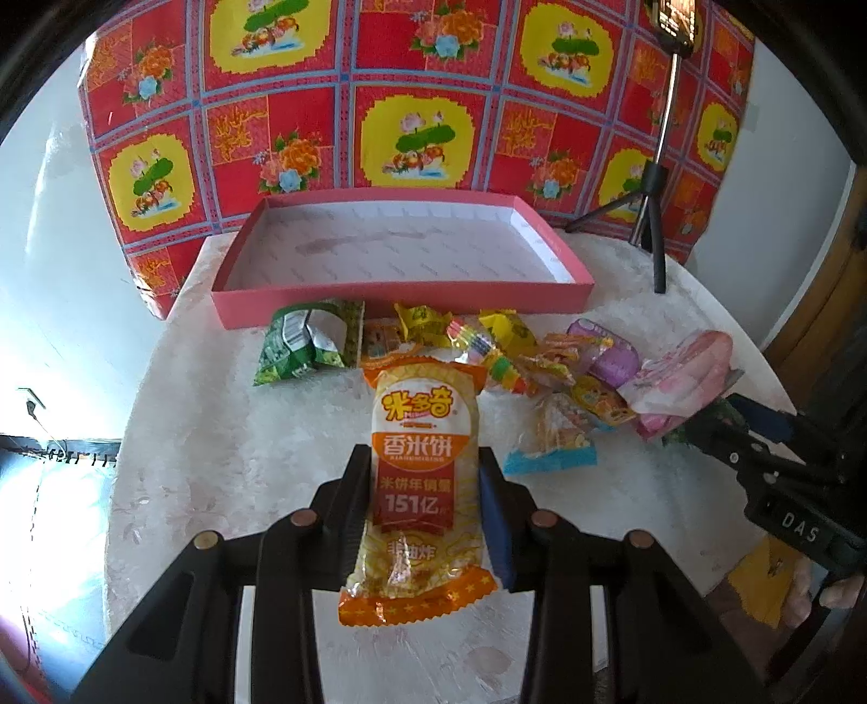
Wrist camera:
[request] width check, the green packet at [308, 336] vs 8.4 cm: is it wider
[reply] nope
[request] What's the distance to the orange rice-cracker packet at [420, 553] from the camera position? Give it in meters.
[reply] 0.089 m
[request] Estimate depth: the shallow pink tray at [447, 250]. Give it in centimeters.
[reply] 28.8 cm
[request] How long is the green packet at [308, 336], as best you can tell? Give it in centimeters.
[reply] 5.6 cm
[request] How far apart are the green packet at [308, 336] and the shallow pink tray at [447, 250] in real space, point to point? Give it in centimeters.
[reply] 17.4 cm
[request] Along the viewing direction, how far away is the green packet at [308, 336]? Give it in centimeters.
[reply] 16.5 cm
